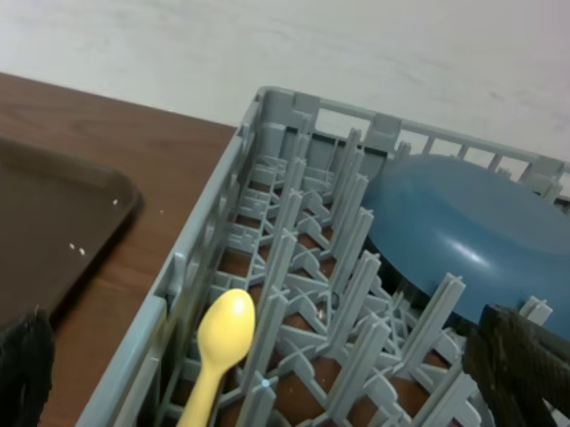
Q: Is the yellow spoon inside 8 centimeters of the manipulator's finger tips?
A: Nope.
